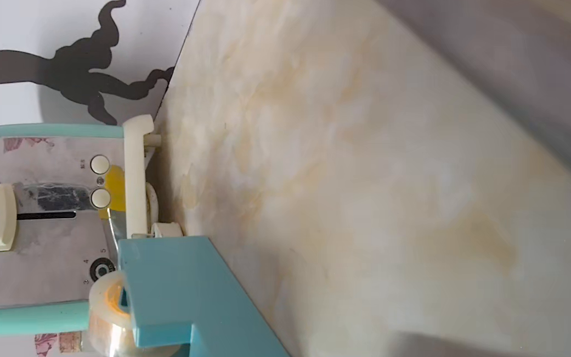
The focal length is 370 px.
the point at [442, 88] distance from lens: 3.9 inches
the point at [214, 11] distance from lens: 8.8 inches
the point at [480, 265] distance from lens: 3.6 inches
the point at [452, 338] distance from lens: 3.7 inches
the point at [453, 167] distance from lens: 3.8 inches
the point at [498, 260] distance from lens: 3.4 inches
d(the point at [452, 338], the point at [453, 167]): 1.4 inches
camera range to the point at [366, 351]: 4.6 inches
